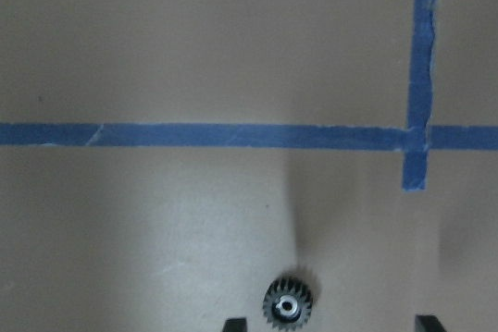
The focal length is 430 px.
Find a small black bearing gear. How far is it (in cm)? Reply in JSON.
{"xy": [289, 298], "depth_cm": 19.1}
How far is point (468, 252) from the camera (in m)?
0.187
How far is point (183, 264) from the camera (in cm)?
19.9
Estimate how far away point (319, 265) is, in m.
0.193
